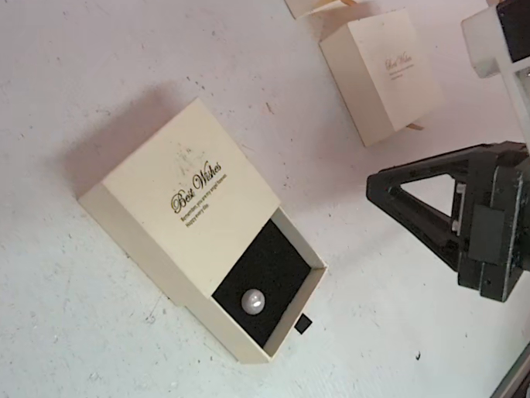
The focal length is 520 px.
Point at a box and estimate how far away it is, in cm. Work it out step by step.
Location: (187, 207)
Edge pixels: (138, 148), (294, 327)
Apparent size = √((294 − 138)² + (327 − 148)²) = 237 px
Physical size ≈ 13.4 cm
Depth = focal length × physical size / apparent size = 520 × 13.4 / 237 = 29.4 cm
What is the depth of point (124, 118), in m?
0.307
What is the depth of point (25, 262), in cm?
25.4
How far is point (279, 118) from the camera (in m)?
0.387
